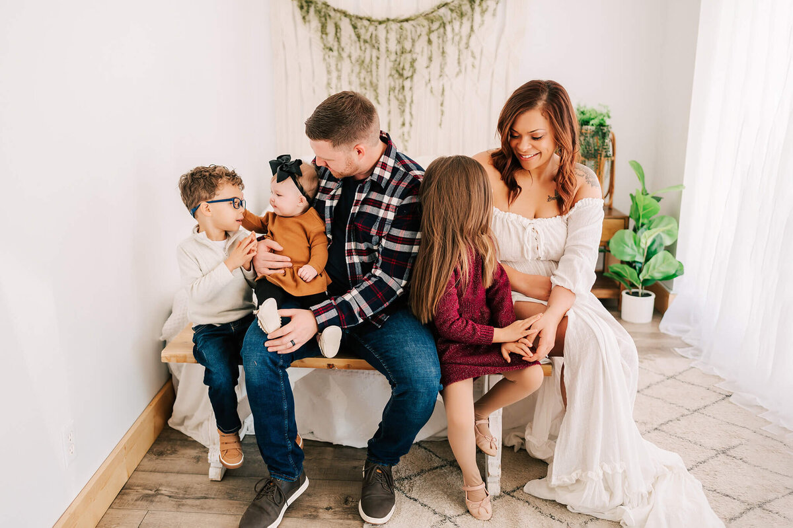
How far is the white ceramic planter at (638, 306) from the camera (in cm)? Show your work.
Edge pixels: (621, 307), (653, 307)
True size ≈ 17.3 cm
Size in pixels = 653 − 621 = 32 px
Focal length ≈ 560 px
Depth = focal length × true size / size in pixels = 560 × 17.3 / 32 = 302.8 cm
